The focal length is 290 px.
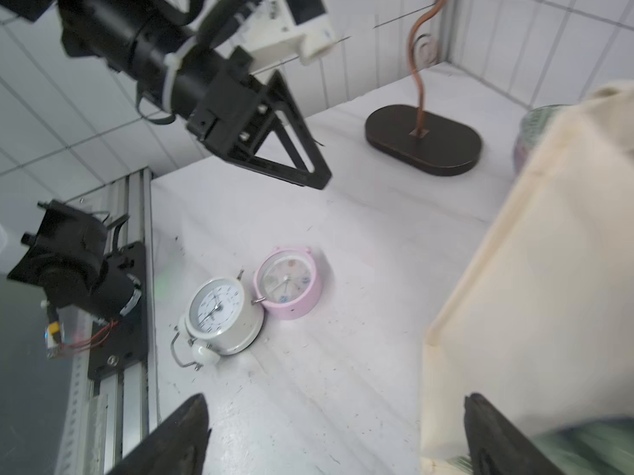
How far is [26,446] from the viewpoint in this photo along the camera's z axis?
34.5 cm

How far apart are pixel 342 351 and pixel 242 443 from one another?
134mm

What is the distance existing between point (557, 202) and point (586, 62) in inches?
19.15

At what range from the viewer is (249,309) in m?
0.344

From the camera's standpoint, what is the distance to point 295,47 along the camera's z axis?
0.244 meters

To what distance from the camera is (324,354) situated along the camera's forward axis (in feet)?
1.107

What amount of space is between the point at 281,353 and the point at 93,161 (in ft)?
1.745

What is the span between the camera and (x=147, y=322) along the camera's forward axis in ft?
1.352

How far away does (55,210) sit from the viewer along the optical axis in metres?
0.342

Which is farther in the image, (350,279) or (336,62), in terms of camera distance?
(336,62)

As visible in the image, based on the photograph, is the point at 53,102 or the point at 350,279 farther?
the point at 53,102

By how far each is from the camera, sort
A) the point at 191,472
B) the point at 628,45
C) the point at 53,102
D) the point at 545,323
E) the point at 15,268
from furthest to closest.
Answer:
the point at 53,102
the point at 628,45
the point at 15,268
the point at 545,323
the point at 191,472

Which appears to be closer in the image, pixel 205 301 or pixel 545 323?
pixel 545 323

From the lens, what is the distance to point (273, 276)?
388 millimetres

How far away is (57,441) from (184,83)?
39.3 centimetres

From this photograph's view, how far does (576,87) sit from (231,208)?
613 millimetres

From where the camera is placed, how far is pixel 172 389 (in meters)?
0.350

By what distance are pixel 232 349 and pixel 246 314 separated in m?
0.044

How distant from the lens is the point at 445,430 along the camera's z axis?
238mm

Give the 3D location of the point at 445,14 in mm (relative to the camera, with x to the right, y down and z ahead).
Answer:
(290, -467, 640)

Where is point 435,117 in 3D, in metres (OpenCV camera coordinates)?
(0.226, -0.212, 0.537)

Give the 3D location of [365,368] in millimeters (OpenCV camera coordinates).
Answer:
(55, 138, 319)

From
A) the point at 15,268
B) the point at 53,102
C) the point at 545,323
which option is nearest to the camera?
the point at 545,323
